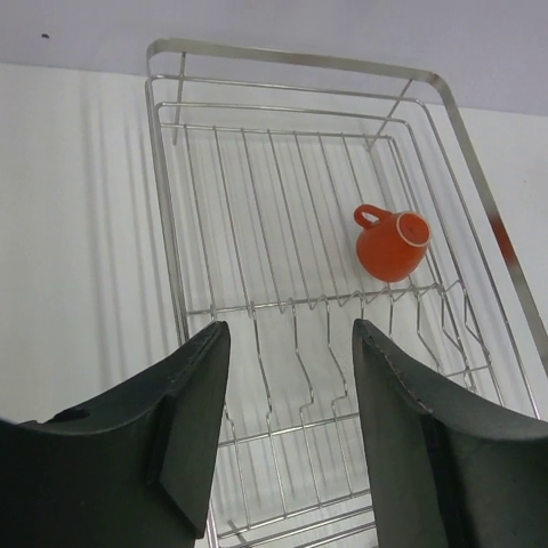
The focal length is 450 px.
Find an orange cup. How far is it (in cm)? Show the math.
Location: (393, 240)
Opposite edges: (357, 240), (425, 251)
Apparent size = √((425 - 357)² + (251 - 240)²) = 69 px
Actual size ≈ 6.7 cm
Distance = focal length × actual size / apparent size = 450 × 6.7 / 69 = 43.7 cm
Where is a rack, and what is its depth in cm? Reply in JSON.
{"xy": [266, 164], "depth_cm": 48.6}
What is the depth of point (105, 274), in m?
0.387
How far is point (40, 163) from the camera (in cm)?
40.2
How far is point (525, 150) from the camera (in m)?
0.654
